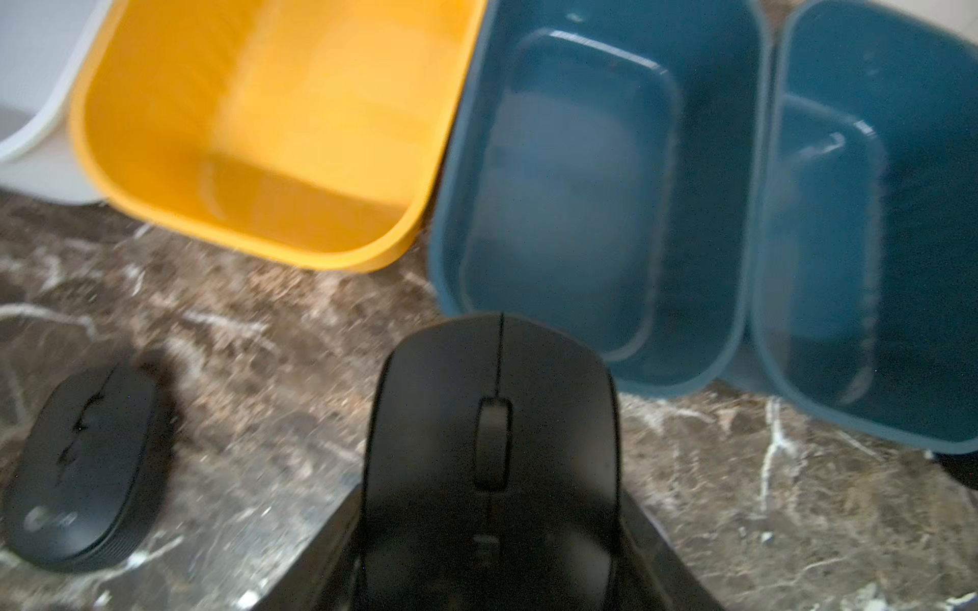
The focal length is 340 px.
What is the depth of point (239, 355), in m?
0.209
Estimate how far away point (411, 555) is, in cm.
6.4
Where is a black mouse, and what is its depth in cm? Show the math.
Pixel: (490, 514)
Opposite edges: (366, 460), (619, 466)
Size in the image = sqrt((619 - 366)^2 + (466 - 460)^2) = 253 px
True size ≈ 5.2 cm
Depth = focal length * true size / size in the image = 340 * 5.2 / 253 = 7.0 cm
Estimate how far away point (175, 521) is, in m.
0.195
